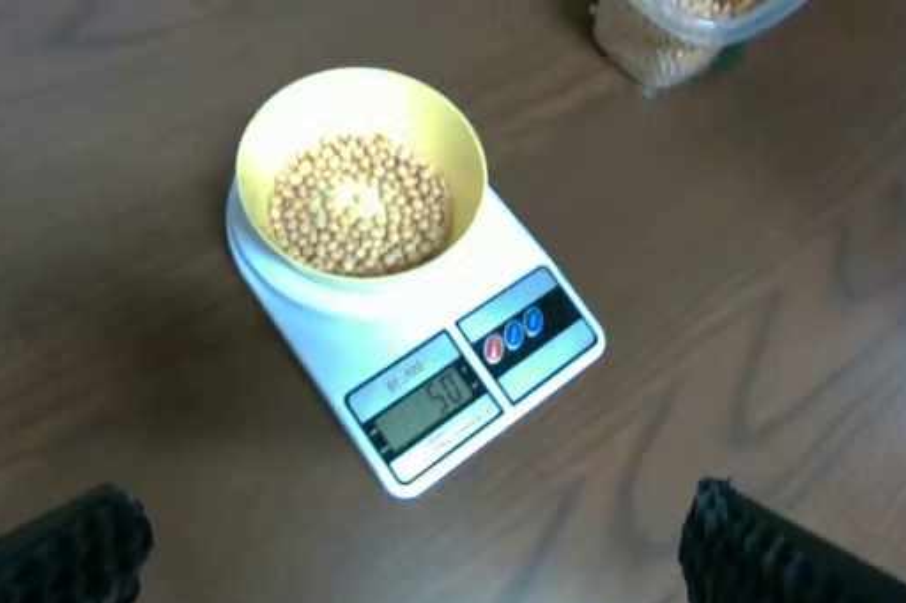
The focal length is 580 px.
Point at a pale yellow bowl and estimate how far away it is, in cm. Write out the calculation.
Position in the image: (342, 99)
Edges: (238, 166), (485, 185)
Size in the image = sqrt((485 - 238)**2 + (185 - 166)**2) = 248 px
True size ~ 11.9 cm
Distance from the camera = focal length * true size / size in the image = 580 * 11.9 / 248 = 27.8 cm
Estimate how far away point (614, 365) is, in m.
0.343
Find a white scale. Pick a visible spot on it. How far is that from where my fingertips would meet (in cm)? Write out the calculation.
Where the fingertips would meet: at (414, 522), depth ~ 9.5 cm
White scale: at (434, 356), depth ~ 30.9 cm
Ahead = object depth - fingertip depth = 30.9 - 9.5 = 21.4 cm
Right of the fingertips ~ 0.8 cm
Down from the fingertips ~ -1.4 cm
Straight-line distance = sqrt(ahead**2 + right**2 + down**2) = sqrt(21.4**2 + 0.8**2 + (-1.4)**2) = 21.5 cm
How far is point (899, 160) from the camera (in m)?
0.436
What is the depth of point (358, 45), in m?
0.412
